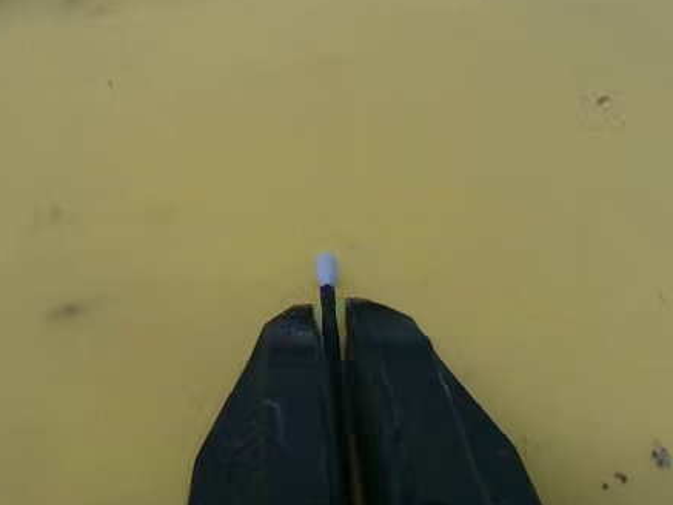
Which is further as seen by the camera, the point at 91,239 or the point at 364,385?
the point at 91,239

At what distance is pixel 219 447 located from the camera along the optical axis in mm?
67

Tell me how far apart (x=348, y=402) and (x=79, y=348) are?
0.167 ft

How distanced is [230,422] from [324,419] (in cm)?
1.1

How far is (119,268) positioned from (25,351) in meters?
0.02

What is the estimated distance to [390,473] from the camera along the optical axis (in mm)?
65

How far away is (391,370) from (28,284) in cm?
7.4

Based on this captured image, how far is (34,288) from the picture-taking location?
0.360ft

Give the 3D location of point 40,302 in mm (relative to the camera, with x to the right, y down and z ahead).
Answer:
(-56, 9, 108)

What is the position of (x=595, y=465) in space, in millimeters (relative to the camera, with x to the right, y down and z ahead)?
(41, 34, 100)

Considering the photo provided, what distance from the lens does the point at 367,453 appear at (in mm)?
74

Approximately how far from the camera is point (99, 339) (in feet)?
0.34

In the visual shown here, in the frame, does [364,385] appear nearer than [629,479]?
Yes

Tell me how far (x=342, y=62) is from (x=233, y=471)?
0.12m

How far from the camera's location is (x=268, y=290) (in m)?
0.11

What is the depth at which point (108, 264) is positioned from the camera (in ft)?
0.37

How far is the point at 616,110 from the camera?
152 millimetres

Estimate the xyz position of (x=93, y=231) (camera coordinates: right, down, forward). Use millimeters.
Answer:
(-49, -4, 118)

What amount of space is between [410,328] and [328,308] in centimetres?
2.4

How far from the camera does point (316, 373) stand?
7.5cm
